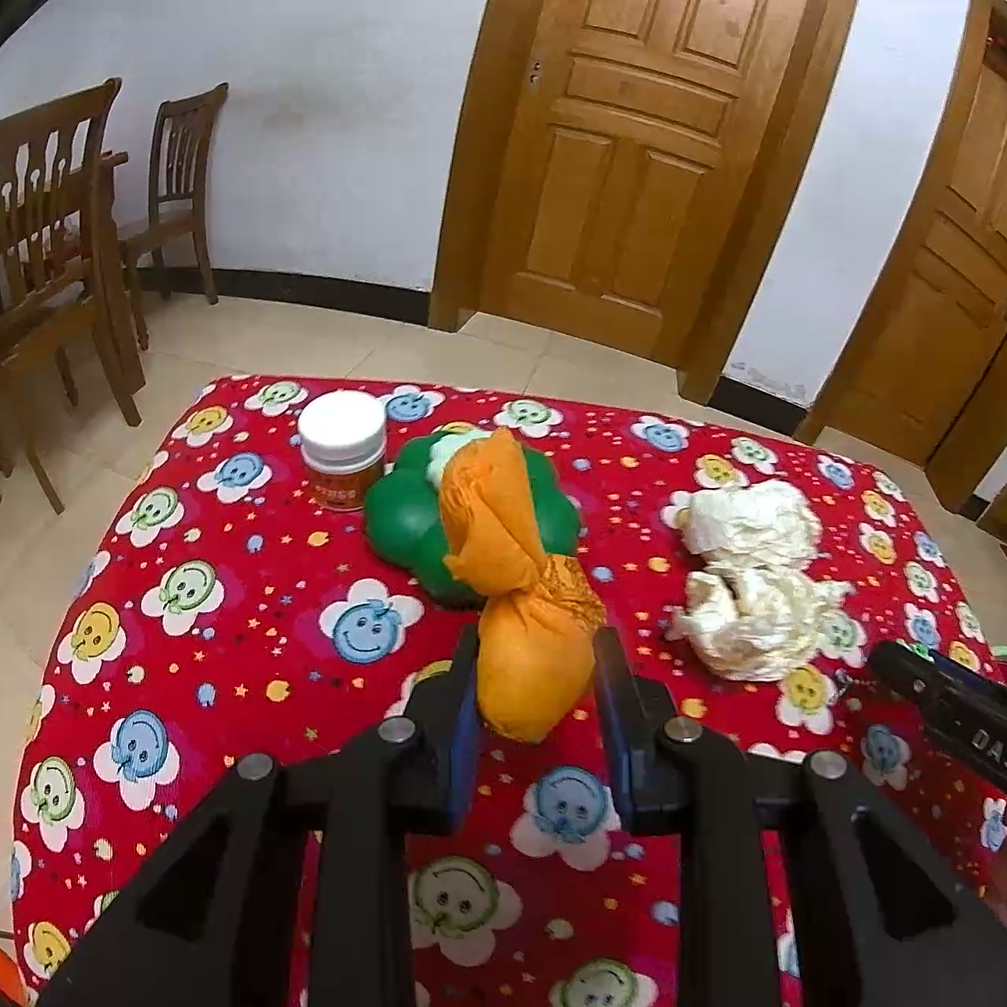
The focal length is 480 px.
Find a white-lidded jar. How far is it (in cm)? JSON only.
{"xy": [342, 428], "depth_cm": 19.1}
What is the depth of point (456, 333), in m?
1.52
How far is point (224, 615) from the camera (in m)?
0.16
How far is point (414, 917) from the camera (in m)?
0.10
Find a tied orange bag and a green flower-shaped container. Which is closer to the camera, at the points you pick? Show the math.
Tied orange bag: at (542, 618), depth: about 10.8 cm
Green flower-shaped container: at (403, 505), depth: about 19.0 cm
Comparison: 10.8 < 19.0
Closer: tied orange bag
